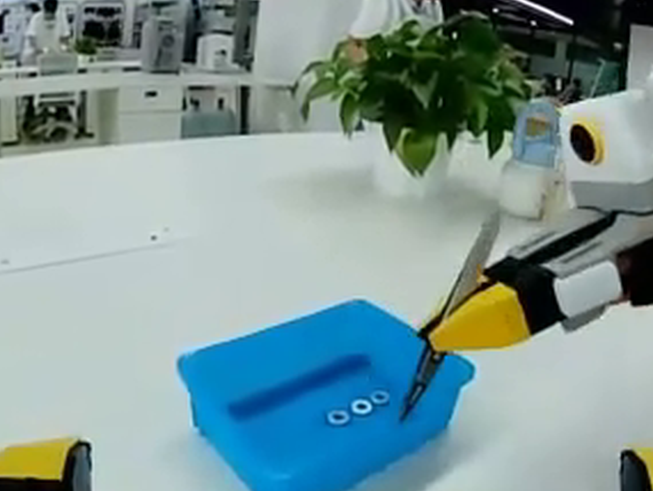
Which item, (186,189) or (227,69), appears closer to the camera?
(186,189)

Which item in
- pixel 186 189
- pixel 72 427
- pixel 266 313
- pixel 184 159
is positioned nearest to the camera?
pixel 72 427

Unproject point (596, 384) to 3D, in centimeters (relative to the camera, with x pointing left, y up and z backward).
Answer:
(-24.2, -13.0, -37.6)

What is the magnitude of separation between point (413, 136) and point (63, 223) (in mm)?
544

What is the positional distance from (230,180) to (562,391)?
0.668m

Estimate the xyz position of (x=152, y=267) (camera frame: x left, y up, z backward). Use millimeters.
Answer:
(198, -26, -524)

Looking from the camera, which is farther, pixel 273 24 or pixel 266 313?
pixel 273 24

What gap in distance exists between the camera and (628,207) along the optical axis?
21.9 centimetres

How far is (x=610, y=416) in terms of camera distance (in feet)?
1.096

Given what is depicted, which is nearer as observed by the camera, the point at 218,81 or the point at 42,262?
the point at 42,262

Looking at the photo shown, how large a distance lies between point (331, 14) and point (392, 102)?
2342 mm

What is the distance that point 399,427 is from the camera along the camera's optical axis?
0.909ft

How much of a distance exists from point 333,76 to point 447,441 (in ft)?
2.030

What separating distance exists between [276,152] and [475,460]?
0.889 metres

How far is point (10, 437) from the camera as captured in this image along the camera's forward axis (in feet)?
0.873

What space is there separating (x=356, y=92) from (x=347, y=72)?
1.53 inches

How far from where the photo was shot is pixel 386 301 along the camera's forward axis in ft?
1.638

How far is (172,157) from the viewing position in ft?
3.202

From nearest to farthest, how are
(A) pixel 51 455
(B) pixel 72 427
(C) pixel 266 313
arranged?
(A) pixel 51 455
(B) pixel 72 427
(C) pixel 266 313

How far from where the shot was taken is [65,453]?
92mm

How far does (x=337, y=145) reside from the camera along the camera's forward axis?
3.965ft

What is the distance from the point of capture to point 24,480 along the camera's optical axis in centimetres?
7.7

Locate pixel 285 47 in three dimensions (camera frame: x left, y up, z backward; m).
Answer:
(0.301, 1.368, -3.143)
